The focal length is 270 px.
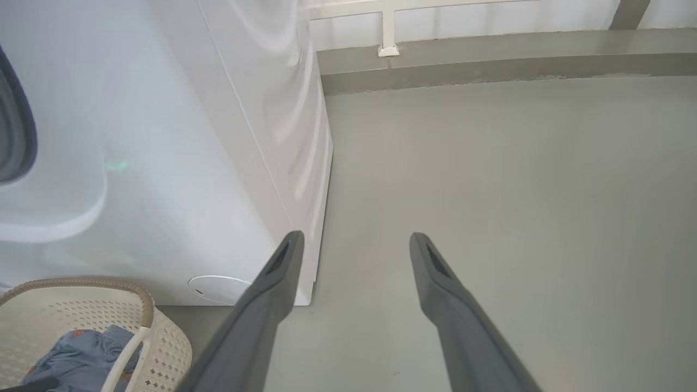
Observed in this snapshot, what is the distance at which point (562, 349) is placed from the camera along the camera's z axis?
336 millimetres

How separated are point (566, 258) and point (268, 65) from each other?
0.516m

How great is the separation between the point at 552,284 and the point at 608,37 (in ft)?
3.303

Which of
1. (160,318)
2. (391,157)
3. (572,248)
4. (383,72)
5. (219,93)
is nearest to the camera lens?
(219,93)

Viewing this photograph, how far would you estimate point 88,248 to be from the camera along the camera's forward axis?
0.298 metres

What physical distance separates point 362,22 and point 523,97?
0.576m

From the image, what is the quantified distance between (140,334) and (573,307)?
553 mm

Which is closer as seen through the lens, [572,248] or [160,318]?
[160,318]

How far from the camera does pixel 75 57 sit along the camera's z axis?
5.62 inches

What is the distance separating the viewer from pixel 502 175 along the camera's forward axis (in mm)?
568

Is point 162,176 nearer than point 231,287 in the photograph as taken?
Yes

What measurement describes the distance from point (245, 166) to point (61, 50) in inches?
5.29

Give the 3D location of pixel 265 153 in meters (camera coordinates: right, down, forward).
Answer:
(-0.083, -0.043, 0.266)

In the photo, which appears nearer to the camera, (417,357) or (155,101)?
(155,101)

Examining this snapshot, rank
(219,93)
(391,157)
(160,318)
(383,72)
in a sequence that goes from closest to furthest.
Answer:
(219,93) → (160,318) → (391,157) → (383,72)

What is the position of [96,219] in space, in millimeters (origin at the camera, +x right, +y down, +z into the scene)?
(-251, 22, 255)

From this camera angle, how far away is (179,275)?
341 millimetres

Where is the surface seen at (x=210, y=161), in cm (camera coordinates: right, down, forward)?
(-10.4, -2.6, 19.8)

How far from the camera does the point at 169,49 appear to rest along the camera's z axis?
0.473 ft

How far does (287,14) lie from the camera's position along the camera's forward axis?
0.351 metres

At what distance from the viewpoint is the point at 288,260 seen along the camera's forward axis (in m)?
0.080

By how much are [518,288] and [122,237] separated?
1.718 ft

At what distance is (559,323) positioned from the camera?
358 mm
